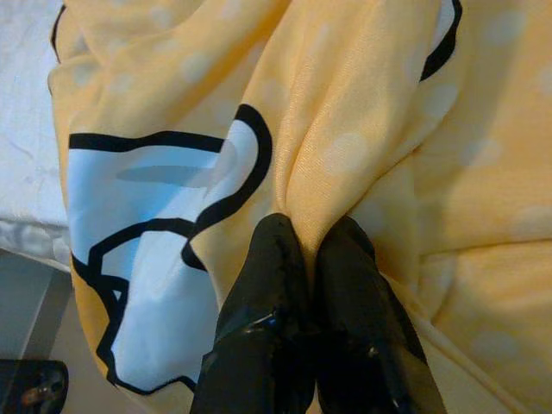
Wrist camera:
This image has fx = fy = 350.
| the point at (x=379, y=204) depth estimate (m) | 0.09 |
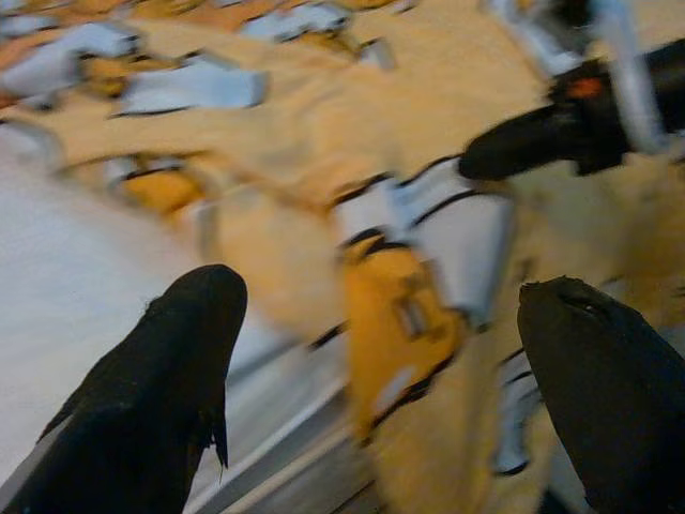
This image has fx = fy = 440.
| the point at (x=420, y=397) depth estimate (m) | 0.31 |
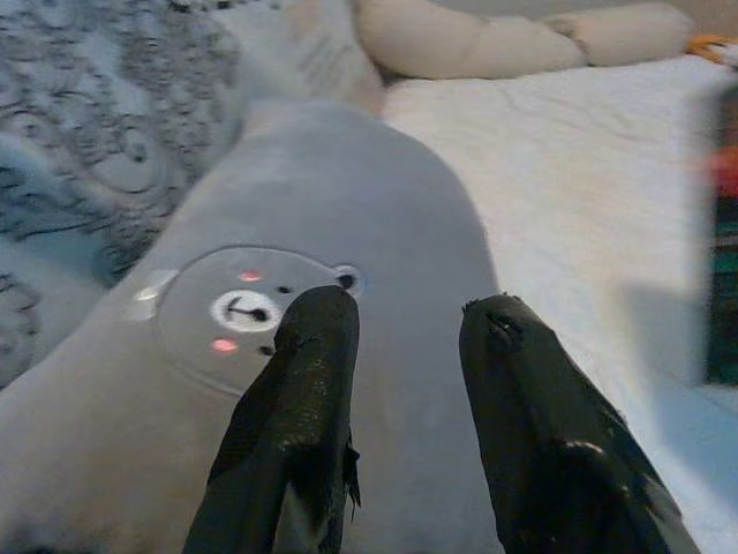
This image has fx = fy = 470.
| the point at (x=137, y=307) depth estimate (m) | 0.19 |
